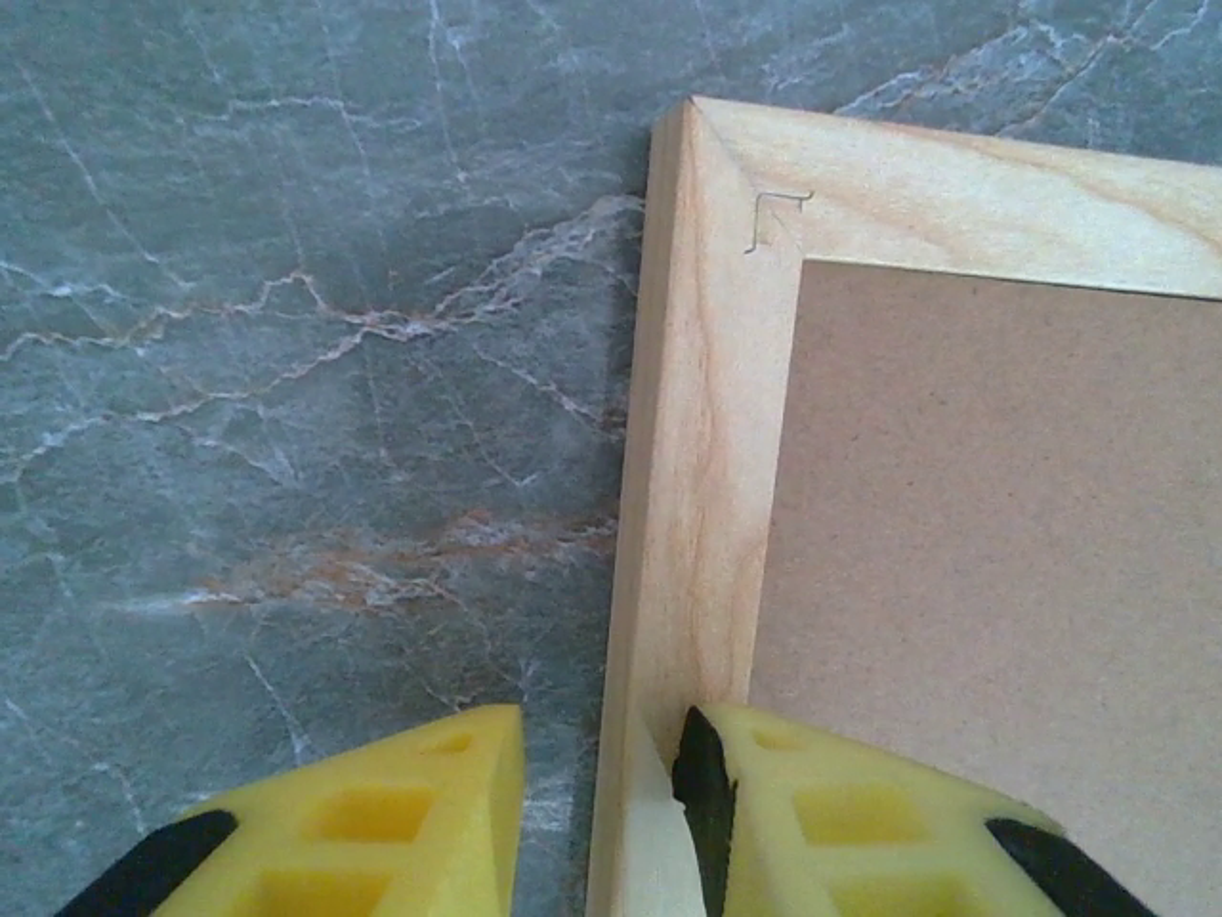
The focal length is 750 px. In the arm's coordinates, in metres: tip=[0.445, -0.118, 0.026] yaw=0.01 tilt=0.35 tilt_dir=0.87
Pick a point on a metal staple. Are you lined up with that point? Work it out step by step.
Metal staple: at (757, 214)
Going straight down, the gripper lands at: (611, 738)
Error right in the image ≈ 0.017 m
Error up in the image ≈ 0.062 m
Image right, in the arm's axes = (cos(yaw), sin(yaw)) = (cos(0.01), sin(0.01)) = (1.000, 0.010)
Image up, in the arm's axes = (-sin(yaw), cos(yaw)) = (-0.010, 1.000)
Move = error right * image right + error up * image up = 0.017 * (1.000, 0.010) + 0.062 * (-0.010, 1.000) = (0.016, 0.062) m
New position = tip + move = (0.445, -0.118) + (0.016, 0.062) = (0.461, -0.056) m
Distance to move = sqrt(0.016^2 + 0.062^2) = 0.064 m
Lined up (within 0.02 m)? 0.064 >= 0.02, so no
